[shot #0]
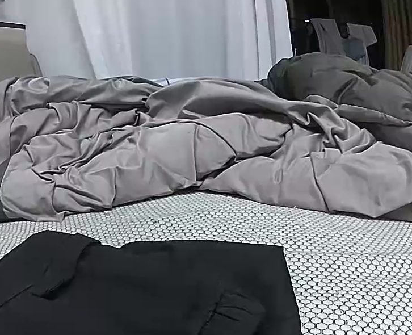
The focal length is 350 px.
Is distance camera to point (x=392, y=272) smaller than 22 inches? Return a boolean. True
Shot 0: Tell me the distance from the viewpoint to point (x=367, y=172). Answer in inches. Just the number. 21.0
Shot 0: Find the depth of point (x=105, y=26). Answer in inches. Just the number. 69.0
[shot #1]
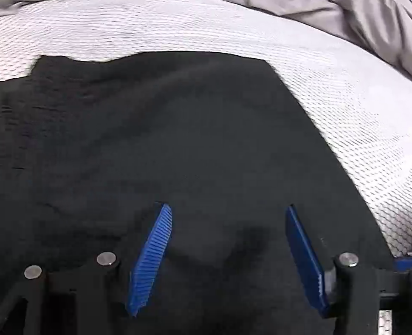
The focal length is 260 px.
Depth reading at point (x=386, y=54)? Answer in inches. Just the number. 20.4
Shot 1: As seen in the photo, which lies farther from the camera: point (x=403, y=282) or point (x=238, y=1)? point (x=238, y=1)
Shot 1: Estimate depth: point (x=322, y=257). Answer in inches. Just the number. 3.0
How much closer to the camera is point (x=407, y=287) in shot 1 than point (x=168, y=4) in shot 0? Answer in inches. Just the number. 66.2
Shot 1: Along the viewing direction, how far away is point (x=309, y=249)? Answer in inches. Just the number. 3.3
